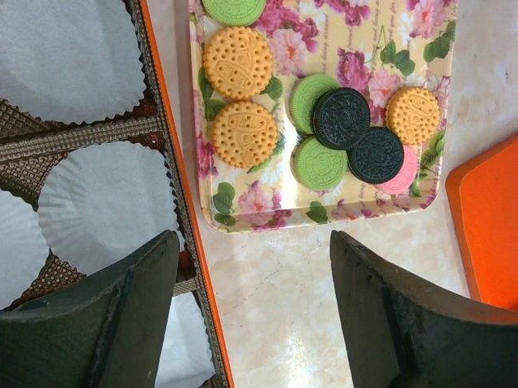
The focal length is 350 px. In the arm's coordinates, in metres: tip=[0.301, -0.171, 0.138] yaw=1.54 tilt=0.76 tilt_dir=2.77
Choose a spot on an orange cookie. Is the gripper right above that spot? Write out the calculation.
Orange cookie: pixel (236, 60)
Where the gripper would land: (206, 197)
Error right in the image ≈ 0.021 m
Error up in the image ≈ 0.095 m
Image right, in the arm's axes = (cos(yaw), sin(yaw)) = (cos(1.54), sin(1.54)) = (0.031, 1.000)
Image up, in the arm's axes = (-sin(yaw), cos(yaw)) = (-1.000, 0.031)
Move = error right × image right + error up × image up = 0.021 × (0.031, 1.000) + 0.095 × (-1.000, 0.031) = (-0.094, 0.024) m
Target = tip + move = (0.301, -0.171) + (-0.094, 0.024) = (0.207, -0.147) m
Distance to move = √((-0.094)² + 0.024²) = 0.097 m
Lined up (within 0.02 m)? 0.097 ≥ 0.02, so no
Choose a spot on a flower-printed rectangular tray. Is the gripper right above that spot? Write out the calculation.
Flower-printed rectangular tray: pixel (372, 42)
Where the gripper would land: (206, 197)
Error right in the image ≈ 0.134 m
Error up in the image ≈ 0.118 m
Image right, in the arm's axes = (cos(yaw), sin(yaw)) = (cos(1.54), sin(1.54)) = (0.031, 1.000)
Image up, in the arm's axes = (-sin(yaw), cos(yaw)) = (-1.000, 0.031)
Move = error right × image right + error up × image up = 0.134 × (0.031, 1.000) + 0.118 × (-1.000, 0.031) = (-0.114, 0.138) m
Target = tip + move = (0.301, -0.171) + (-0.114, 0.138) = (0.187, -0.033) m
Distance to move = √((-0.114)² + 0.138²) = 0.179 m
Lined up (within 0.02 m)? 0.179 ≥ 0.02, so no
